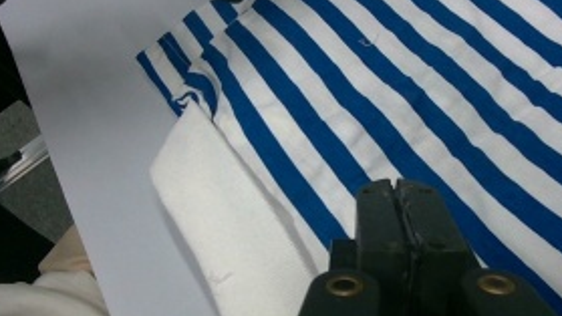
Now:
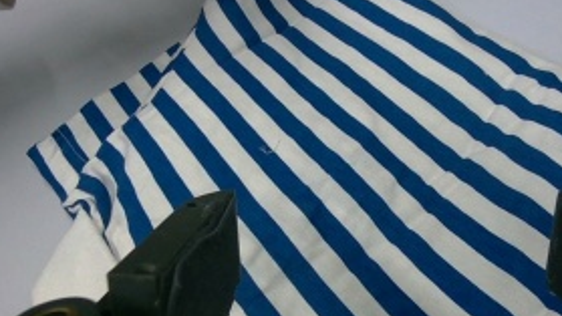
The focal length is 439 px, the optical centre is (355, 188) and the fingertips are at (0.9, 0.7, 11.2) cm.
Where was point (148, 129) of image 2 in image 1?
[250, 30]
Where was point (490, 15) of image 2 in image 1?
out of view
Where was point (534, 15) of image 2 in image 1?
out of view
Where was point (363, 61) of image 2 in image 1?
out of view
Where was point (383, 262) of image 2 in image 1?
[488, 150]
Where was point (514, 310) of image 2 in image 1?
out of view
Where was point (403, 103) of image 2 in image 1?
[509, 0]
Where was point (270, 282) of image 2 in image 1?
[373, 163]
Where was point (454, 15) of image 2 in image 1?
out of view
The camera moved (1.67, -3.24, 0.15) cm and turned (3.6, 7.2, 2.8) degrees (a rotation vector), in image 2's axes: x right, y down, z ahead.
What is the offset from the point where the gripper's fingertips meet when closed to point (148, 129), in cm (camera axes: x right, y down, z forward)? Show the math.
Same point in image 1: (250, 30)
Lens distortion: small
With the camera's turn undone = (250, 30) rotated by (-3.6, -7.2, -2.8) degrees = (185, 62)
Disparity in y = 62 − 129 = -67 px
Pixels from centre = 62 − 188 = -126 px
Depth = (focal length × move down − pixels from centre × move ahead) / disparity = (439 × (-3.24) − (-126) × 0.15) / (-67) = (-1422.36 − (-18.9)) / (-67) = -1403.46 / (-67) = 20.9 cm
Right of the camera = (x − centre x) × depth / focal length = (148 − 355) × 20.9 / 439 = -9.9 cm
Down from the camera = (y − centre y) × depth / focal length = (129 − 188) × 20.9 / 439 = -2.8 cm
Offset = (right, down, depth) − fingertips = (-9.9, -2.8, 20.9) − (0.9, 0.7, 11.2) = (-10.8, -3.5, 9.7) cm
Would the fingertips close on that exact spot? no
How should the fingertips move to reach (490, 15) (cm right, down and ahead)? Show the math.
Same point in image 1: out of view, so can't triangulate
Depth ≈ 22.2 cm
Right of the camera = (x − centre x) × depth / focal length = (490 − 355) × 22.2 / 439 = 6.8 cm
Down from the camera = (y − centre y) × depth / focal length = (15 − 188) × 22.2 / 439 = -8.7 cm
Offset = (right, down, depth) − fingertips = (6.8, -8.7, 22.2) − (0.9, 0.7, 11.2) = (5.9, -9.4, 11.0) cm
Would the fingertips close on that exact spot? no
